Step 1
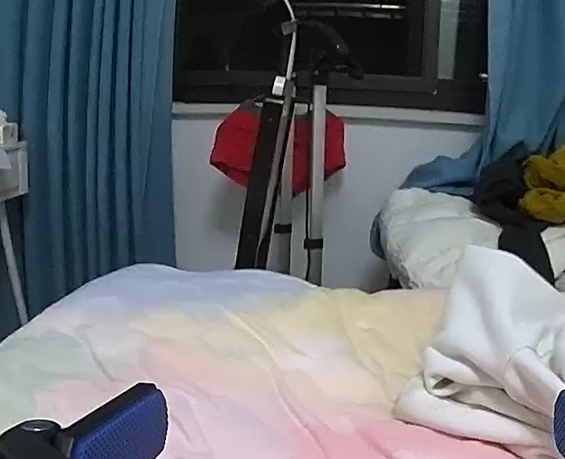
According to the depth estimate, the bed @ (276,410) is 0.5 m from the camera.
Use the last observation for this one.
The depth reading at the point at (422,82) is 1.9 m.
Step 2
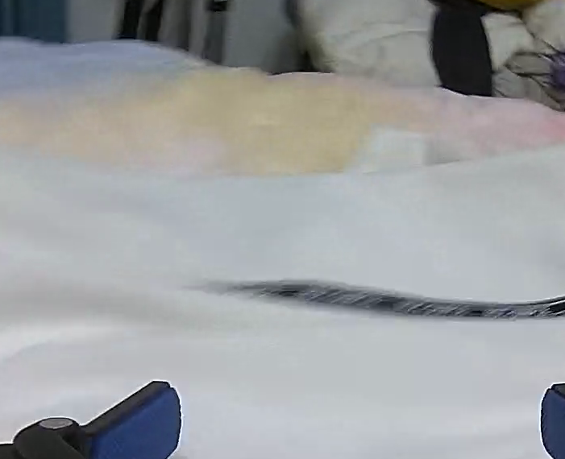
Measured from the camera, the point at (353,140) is 0.6 m away.
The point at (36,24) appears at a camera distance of 1.7 m.
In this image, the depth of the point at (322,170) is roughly 0.5 m.
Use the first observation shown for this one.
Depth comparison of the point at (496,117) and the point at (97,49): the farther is the point at (97,49).
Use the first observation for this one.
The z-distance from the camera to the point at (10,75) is 2.0 m.
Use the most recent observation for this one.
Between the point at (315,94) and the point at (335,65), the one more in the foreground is the point at (315,94).
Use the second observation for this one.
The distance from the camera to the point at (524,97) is 1.1 m.
